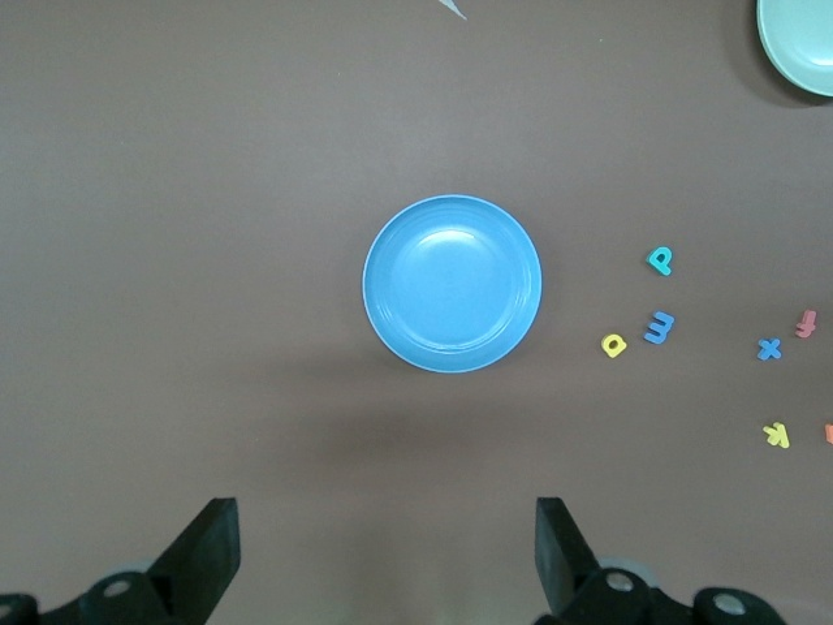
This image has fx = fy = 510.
Question: Can I get the width of the blue plate at 452,267?
Answer: My estimate is 19.5 centimetres.

Question: Tell me the distance between the camera and the blue plate at 452,267.
Answer: About 57.0 centimetres.

